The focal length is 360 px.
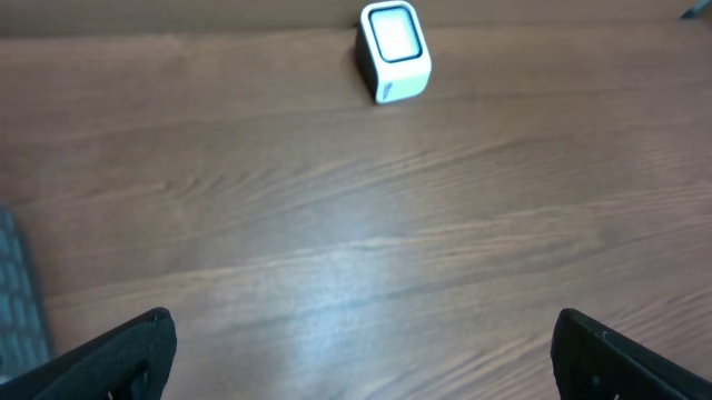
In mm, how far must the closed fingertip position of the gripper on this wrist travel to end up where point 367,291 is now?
363

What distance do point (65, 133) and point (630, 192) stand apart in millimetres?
835

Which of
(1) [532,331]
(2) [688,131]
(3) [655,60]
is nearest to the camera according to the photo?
(1) [532,331]

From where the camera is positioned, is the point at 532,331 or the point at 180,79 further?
the point at 180,79

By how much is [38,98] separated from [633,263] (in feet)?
2.845

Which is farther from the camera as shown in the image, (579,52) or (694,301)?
(579,52)

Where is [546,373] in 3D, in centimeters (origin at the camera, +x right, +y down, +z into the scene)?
(23.6, 21.5, 44.6)

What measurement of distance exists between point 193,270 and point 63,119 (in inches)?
10.81

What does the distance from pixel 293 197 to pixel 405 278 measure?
18.2 cm

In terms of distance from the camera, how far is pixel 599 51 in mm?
710

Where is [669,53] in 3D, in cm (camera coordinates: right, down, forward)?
(65.0, -30.8, 74.6)

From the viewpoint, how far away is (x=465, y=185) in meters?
0.534

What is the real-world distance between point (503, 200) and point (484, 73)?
9.57 inches

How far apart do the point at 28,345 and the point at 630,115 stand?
913mm

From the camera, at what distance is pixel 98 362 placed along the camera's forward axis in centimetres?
6.8

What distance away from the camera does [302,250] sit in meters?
0.456

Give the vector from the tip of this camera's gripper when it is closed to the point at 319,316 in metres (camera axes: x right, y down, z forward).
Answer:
(-0.044, 0.103, 0.333)

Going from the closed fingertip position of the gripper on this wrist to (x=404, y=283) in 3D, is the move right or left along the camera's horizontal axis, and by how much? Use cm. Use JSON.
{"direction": "right", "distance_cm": 6.1}

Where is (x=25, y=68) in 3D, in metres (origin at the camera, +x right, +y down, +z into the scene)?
(-0.456, -0.183, 0.491)

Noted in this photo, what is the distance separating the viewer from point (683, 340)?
1.621ft

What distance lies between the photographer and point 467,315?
459mm

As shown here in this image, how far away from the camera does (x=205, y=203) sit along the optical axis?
0.459 meters

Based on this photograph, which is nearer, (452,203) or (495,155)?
(452,203)

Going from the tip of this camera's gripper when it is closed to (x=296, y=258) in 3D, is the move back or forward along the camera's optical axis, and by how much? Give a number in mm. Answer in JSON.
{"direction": "forward", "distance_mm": 356}

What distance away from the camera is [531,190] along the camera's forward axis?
0.551 meters

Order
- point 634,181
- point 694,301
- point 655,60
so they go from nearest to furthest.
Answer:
point 694,301 → point 634,181 → point 655,60

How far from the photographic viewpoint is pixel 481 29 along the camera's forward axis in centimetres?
67.7
